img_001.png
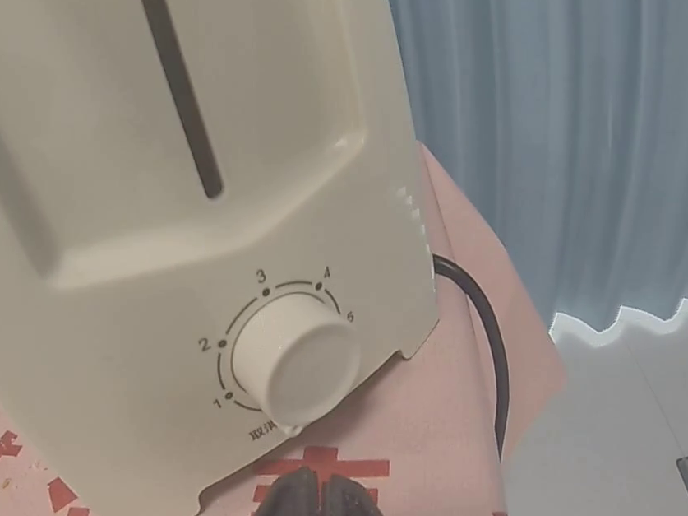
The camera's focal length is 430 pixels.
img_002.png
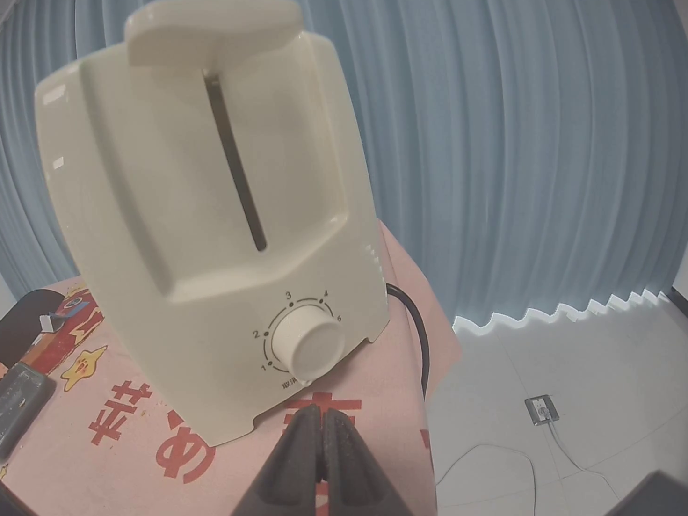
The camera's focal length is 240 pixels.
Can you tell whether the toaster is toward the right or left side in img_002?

Left

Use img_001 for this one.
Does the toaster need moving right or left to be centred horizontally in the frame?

Right

